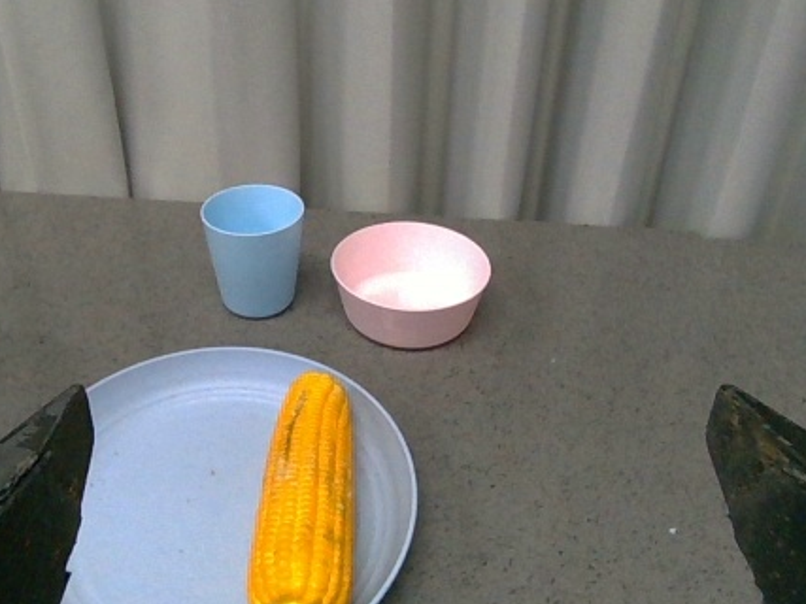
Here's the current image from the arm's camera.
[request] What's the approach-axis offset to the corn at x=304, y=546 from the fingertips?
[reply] 0.152 metres.
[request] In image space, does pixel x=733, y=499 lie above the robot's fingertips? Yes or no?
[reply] No.
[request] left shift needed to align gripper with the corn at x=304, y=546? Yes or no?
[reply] Yes.
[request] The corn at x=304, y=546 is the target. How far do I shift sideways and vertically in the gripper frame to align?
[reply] 0.017 metres to the left; 0.228 metres down.
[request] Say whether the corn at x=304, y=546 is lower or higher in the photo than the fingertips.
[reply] Lower.
